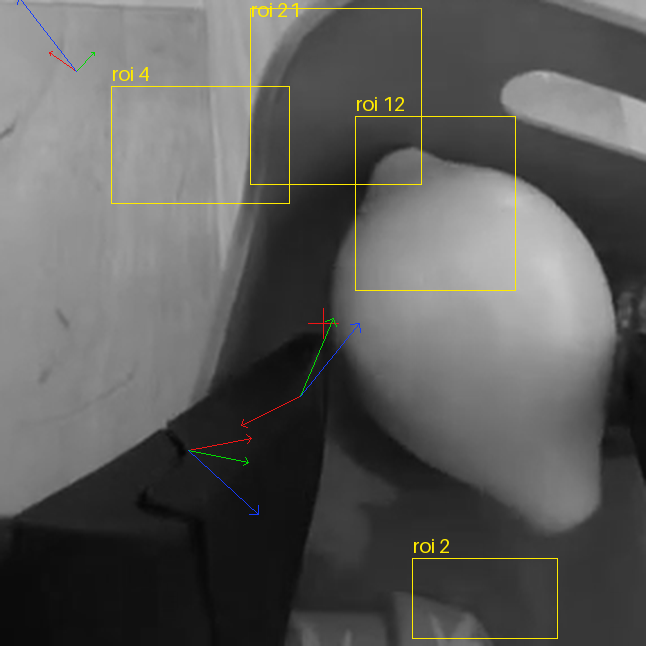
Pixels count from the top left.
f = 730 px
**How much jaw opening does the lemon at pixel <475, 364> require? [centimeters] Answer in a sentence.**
The lemon at pixel <475, 364> measures 4.0 cm across.

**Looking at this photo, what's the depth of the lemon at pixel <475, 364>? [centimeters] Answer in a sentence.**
The lemon at pixel <475, 364> sits 10.0 cm from the camera.

